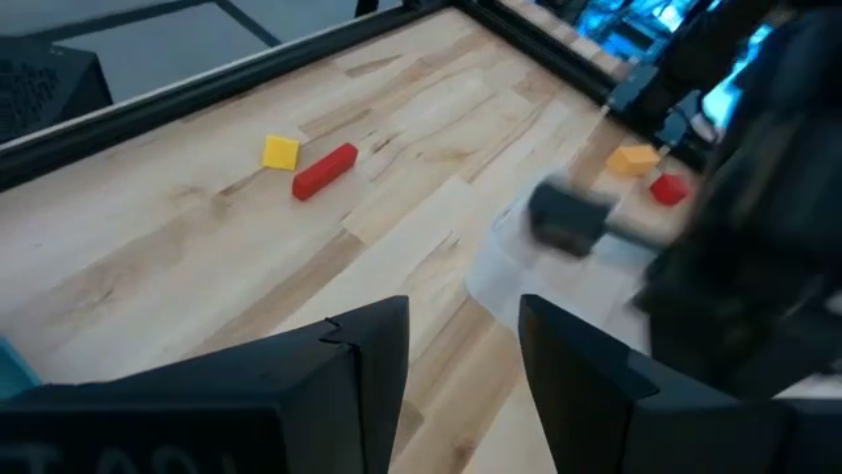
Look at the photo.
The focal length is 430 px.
A gripper heading camera-left to come level with the red wedge block at x=317, y=177 halts here. Which error is this, stopped short or overshot? stopped short
From the camera's view, which way would the yellow cube at x=282, y=146 have to be slid to move it toward the gripper, right or left? right
